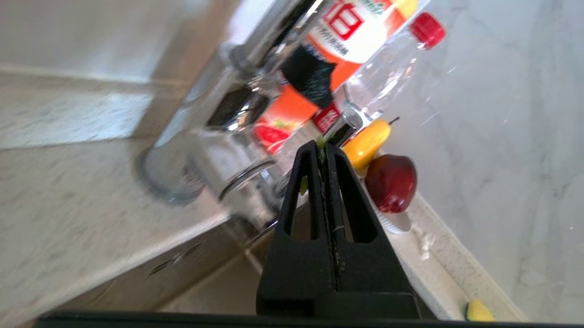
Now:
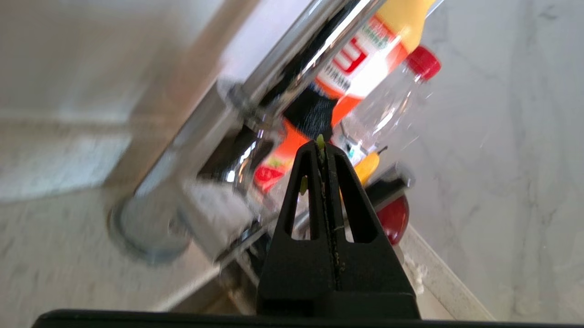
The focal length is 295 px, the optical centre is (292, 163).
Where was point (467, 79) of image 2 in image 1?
[485, 48]
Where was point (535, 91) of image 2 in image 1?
[558, 60]
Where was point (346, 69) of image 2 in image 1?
[342, 34]
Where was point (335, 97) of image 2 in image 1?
[333, 62]
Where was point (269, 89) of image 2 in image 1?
[266, 51]
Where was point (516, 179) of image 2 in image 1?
[530, 152]
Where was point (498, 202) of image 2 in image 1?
[510, 175]
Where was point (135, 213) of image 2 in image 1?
[155, 160]
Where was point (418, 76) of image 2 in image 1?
[421, 43]
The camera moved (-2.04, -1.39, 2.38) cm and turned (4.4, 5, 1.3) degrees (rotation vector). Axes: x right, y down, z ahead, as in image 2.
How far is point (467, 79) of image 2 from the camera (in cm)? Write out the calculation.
Same point in image 1: (485, 48)
Lens distortion: small
Corrected for the turn = (485, 48) rotated by (-4.4, -5, -1.3) degrees = (444, 75)
Shift in x = 444 − 467 = -23 px
Pixels from centre = 444 − 292 = 152 px
Depth = (focal length × move right − pixels from centre × move ahead) ÷ shift = (295 × (-2.04) − 152 × 2.38) ÷ (-23) = (-601.8 − 361.76) ÷ (-23) = -963.56 ÷ (-23) = 41.9 cm
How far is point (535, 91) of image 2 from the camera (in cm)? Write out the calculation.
Same point in image 1: (558, 60)
Lens distortion: small
Corrected for the turn = (558, 60) rotated by (-4.4, -5, -1.3) degrees = (507, 86)
Shift in x = 507 − 535 = -28 px
Pixels from centre = 507 − 292 = 215 px
Depth = (focal length × move right − pixels from centre × move ahead) ÷ shift = (295 × (-2.04) − 215 × 2.38) ÷ (-28) = (-601.8 − 511.7) ÷ (-28) = -1113.5 ÷ (-28) = 39.8 cm
